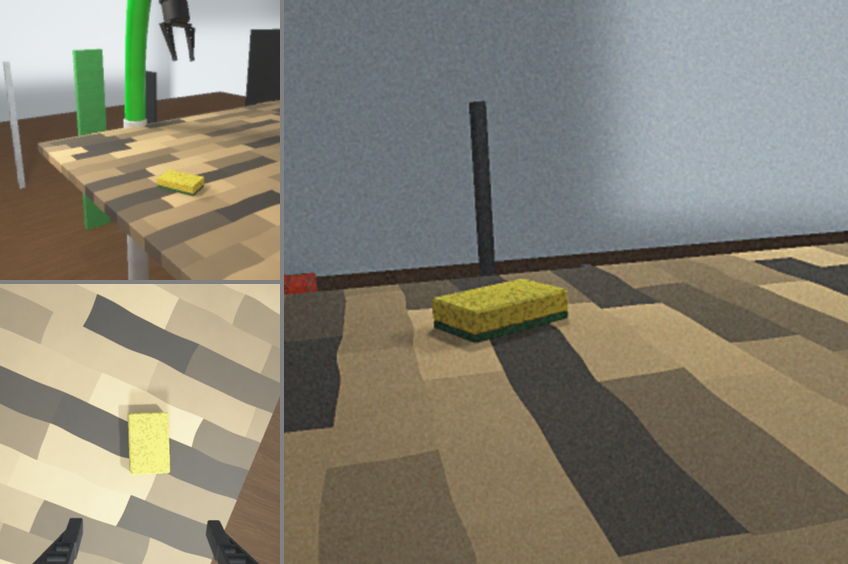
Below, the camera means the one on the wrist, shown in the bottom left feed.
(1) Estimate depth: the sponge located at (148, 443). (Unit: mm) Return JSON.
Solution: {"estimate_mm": 415}
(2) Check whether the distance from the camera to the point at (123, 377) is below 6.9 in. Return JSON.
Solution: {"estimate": false}
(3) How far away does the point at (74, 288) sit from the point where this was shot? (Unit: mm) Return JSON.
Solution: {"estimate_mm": 419}
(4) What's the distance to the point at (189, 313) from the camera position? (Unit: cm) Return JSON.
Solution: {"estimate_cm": 44.1}
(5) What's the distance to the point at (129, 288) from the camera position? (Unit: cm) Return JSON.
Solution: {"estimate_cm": 42.9}
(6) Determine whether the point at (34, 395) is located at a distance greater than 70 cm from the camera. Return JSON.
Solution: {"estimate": false}
